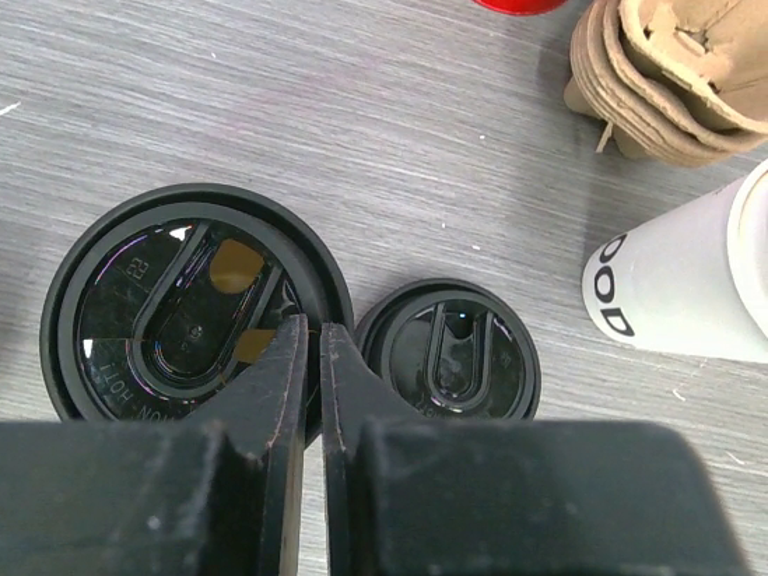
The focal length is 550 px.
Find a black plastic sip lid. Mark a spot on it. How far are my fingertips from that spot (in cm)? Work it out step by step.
Where the fingertips would meet: at (312, 339), depth ≈ 14.9 cm
Black plastic sip lid: at (172, 294), depth ≈ 14.8 cm
Ahead = object depth − fingertip depth = 14.8 − 14.9 = -0.1 cm
Right of the fingertips ≈ -3.8 cm
Down from the fingertips ≈ -1.2 cm
Straight-line distance = √(ahead² + right² + down²) = √((-0.1)² + (-3.8)² + (-1.2)²) = 4.0 cm
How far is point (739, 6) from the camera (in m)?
0.281
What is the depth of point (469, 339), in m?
0.250
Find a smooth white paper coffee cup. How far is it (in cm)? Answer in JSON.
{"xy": [679, 284], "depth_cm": 22.8}
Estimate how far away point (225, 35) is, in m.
0.294
